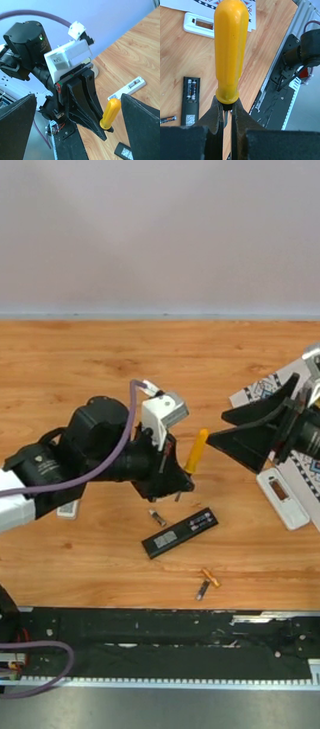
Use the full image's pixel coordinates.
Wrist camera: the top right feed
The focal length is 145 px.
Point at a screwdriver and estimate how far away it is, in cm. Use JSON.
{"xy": [230, 50], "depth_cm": 7.8}
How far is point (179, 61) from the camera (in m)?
0.344
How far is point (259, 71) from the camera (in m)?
0.434
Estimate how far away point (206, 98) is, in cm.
35.6
